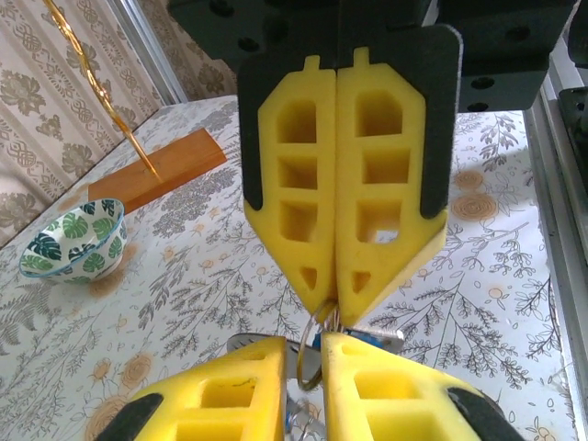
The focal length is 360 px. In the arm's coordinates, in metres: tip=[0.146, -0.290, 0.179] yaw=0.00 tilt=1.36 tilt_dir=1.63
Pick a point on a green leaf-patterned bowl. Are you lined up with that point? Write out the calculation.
Green leaf-patterned bowl: pixel (95, 227)
Spot straight below the gripper: below the picture
Offset right in the picture ~ -0.308 m
Offset up in the picture ~ 0.298 m
Picture right, in the arm's axes = (cos(yaw), sin(yaw)) = (cos(0.00), sin(0.00)) = (1.000, 0.000)
Picture up, in the arm's axes = (-sin(yaw), cos(yaw)) = (0.000, 1.000)
Move = offset right * picture right + offset up * picture up = -0.308 * (1.000, 0.000) + 0.298 * (0.000, 1.000) = (-0.308, 0.298) m
New position = tip + move = (0.146, -0.290) + (-0.308, 0.298) = (-0.162, 0.008) m
Distance to move = sqrt((-0.308)**2 + 0.298**2) = 0.429 m
Lined up (within 0.02 m)? 0.429 >= 0.02, so no
